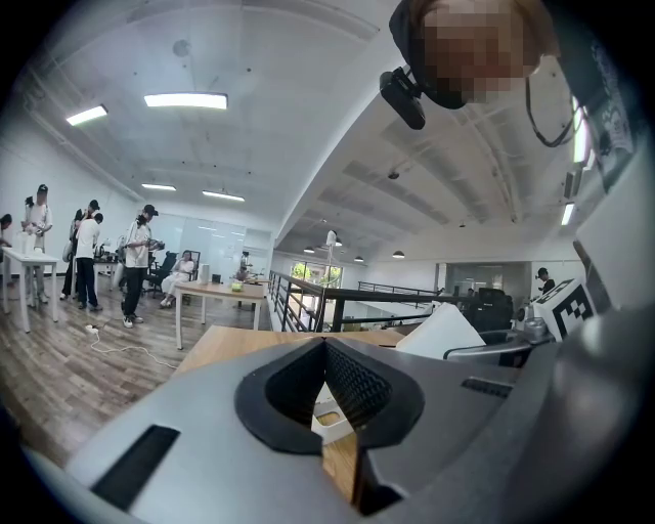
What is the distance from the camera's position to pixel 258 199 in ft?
15.880

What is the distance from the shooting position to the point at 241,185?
170.30 inches

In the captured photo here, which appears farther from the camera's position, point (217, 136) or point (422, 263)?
point (422, 263)

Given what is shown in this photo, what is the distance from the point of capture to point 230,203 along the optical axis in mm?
4468

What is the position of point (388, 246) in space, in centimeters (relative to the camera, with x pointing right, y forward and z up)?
(266.2, 624.9, 67.5)

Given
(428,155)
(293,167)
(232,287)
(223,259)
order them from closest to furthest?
(232,287) < (428,155) < (293,167) < (223,259)

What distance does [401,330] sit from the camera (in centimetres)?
108.6

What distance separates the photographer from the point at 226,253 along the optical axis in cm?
440.6

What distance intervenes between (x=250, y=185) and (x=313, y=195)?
140.95 inches

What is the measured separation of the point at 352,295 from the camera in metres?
1.138

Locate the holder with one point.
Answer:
(330, 413)

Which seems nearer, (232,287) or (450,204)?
(232,287)

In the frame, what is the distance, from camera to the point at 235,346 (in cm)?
54.7

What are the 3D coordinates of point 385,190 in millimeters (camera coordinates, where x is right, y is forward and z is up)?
(1583, 3729, 1890)

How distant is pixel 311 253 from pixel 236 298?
472.1cm

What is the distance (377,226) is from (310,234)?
9.022 ft

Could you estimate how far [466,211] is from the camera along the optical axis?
382.9cm

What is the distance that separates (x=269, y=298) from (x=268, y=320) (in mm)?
1864
